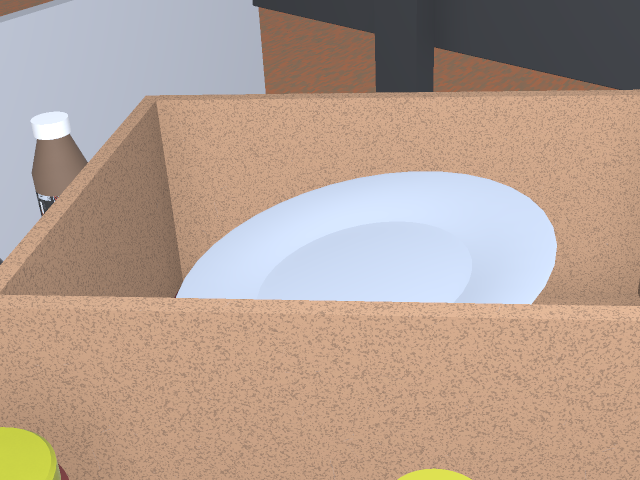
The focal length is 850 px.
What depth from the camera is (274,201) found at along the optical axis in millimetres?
686

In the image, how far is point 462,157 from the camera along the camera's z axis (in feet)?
2.132

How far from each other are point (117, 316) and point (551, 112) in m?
0.371

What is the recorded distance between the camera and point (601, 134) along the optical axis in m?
0.629

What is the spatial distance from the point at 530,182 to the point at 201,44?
0.549 m

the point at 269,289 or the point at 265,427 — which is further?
the point at 269,289

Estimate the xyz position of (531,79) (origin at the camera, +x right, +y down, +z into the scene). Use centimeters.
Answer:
(78.9, -59.9, 318.4)

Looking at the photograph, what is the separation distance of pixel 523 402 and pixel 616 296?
32.5 cm

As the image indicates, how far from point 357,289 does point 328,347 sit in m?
0.147

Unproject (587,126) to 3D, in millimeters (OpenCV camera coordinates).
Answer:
(197, -83, 627)

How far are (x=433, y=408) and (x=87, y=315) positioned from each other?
169 mm

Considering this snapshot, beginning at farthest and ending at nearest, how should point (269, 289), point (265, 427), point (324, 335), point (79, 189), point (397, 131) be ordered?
point (397, 131) > point (269, 289) > point (79, 189) > point (265, 427) > point (324, 335)

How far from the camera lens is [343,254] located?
1.902ft

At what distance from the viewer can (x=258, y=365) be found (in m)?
0.403

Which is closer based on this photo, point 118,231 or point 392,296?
point 392,296

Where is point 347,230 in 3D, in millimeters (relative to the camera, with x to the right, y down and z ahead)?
(20, -7, 607)

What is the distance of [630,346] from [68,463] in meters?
0.287

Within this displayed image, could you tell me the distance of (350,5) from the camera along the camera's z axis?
0.888m

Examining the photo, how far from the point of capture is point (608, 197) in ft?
2.140

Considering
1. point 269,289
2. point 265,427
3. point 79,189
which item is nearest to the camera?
point 265,427

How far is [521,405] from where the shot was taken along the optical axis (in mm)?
397

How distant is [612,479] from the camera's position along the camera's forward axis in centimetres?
41.3

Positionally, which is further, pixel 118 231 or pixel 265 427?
pixel 118 231
